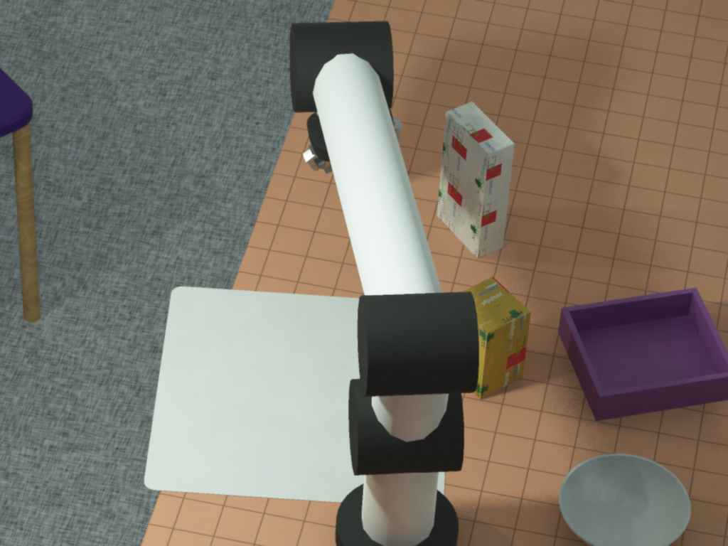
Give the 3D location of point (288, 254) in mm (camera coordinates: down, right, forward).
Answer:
(-24, -94, 3364)

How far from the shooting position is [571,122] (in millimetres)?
3570

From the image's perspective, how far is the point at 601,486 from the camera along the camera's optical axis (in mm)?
3093

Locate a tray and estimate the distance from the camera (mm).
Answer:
(645, 353), 3262 mm

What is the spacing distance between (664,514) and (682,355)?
26.7 centimetres

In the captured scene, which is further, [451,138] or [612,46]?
[612,46]

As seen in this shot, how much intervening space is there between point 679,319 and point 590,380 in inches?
7.44

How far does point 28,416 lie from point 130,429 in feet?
0.548

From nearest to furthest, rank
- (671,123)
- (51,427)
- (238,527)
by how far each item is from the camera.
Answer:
1. (238,527)
2. (671,123)
3. (51,427)

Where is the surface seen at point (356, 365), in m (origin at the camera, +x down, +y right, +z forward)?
(0.111, -0.009, 3.229)

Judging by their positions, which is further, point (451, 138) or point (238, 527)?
point (451, 138)

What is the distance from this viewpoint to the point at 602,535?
3.049m

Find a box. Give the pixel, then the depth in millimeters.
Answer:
(475, 179), 3302 millimeters

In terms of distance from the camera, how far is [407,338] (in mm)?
2712

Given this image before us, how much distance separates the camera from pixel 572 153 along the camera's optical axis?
11.565ft

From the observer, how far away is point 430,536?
2.995m

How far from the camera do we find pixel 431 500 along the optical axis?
9.681 feet

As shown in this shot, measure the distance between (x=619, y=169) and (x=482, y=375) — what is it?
46.7 centimetres

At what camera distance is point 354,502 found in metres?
3.026
